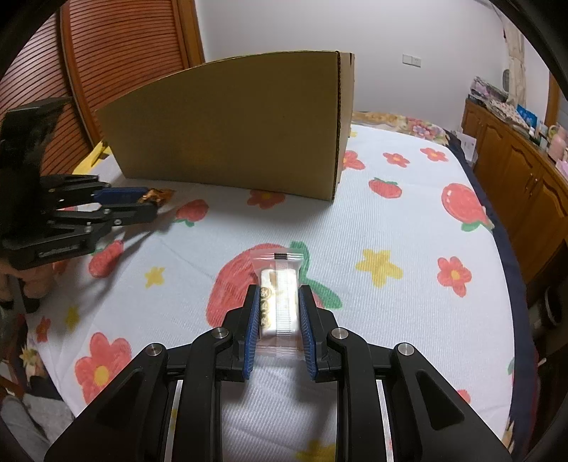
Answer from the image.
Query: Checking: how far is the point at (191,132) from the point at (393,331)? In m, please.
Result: 0.22
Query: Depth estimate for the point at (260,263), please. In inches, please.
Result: 5
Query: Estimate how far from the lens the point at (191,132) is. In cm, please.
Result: 17
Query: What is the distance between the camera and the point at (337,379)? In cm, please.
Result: 6
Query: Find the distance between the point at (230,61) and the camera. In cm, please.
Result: 11
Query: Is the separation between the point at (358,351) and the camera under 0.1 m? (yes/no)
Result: yes
